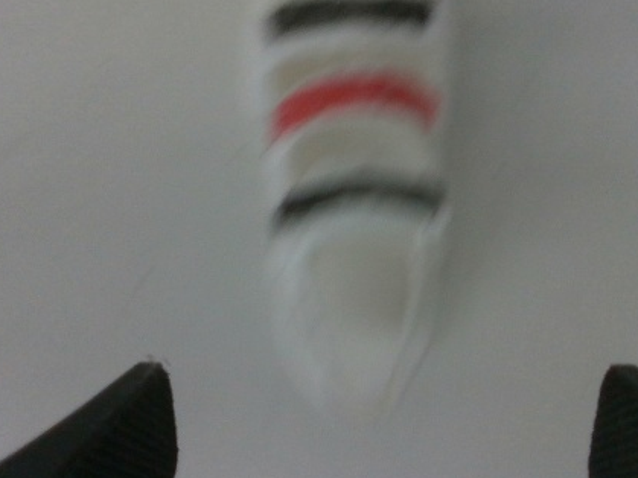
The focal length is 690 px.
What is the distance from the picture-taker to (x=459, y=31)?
20.0 centimetres

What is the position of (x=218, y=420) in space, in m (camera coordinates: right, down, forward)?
(-0.031, 0.057, 0.216)

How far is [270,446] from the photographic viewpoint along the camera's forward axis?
218 millimetres

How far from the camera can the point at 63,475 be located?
81 mm

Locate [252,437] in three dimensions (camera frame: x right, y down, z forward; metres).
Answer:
(-0.021, 0.063, 0.218)

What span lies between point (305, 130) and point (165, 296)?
0.233 feet

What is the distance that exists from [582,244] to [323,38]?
10.1 cm

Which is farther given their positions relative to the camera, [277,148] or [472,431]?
[472,431]

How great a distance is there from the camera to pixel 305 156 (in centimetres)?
17.7

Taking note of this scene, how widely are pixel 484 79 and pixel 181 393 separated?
0.13 meters

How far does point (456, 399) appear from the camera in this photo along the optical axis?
217mm

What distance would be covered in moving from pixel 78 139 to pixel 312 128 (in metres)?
0.07

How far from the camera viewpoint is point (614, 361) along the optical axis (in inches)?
8.50

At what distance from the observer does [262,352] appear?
0.21 m

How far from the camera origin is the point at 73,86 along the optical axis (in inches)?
7.87

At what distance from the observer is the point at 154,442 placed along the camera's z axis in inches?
4.27

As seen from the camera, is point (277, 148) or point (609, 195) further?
point (609, 195)

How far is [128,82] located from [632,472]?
16.2 cm

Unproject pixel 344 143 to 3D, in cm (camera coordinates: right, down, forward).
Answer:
(0.7, -2.4, 17.5)

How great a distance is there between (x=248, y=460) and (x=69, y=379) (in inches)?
2.39
